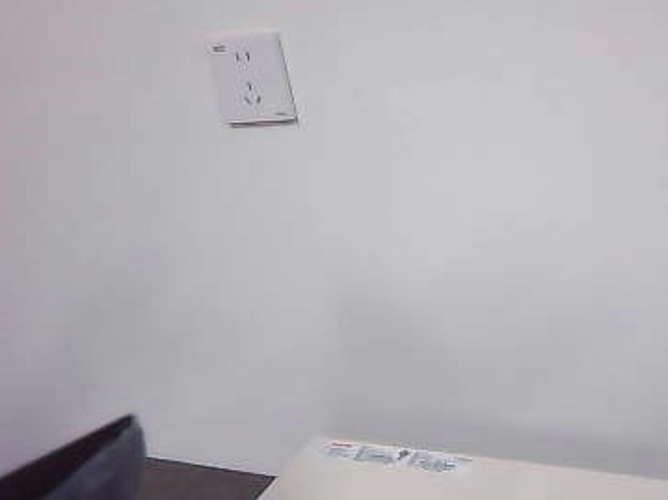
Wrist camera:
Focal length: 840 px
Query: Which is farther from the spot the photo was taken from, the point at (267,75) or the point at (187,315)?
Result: point at (187,315)
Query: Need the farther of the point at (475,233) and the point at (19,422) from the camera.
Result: point at (19,422)
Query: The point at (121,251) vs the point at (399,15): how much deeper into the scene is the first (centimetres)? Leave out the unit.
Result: 30.2
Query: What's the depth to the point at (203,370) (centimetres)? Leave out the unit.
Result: 110.2
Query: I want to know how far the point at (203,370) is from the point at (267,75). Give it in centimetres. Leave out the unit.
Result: 41.2
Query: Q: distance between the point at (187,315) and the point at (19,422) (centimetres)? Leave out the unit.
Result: 42.2
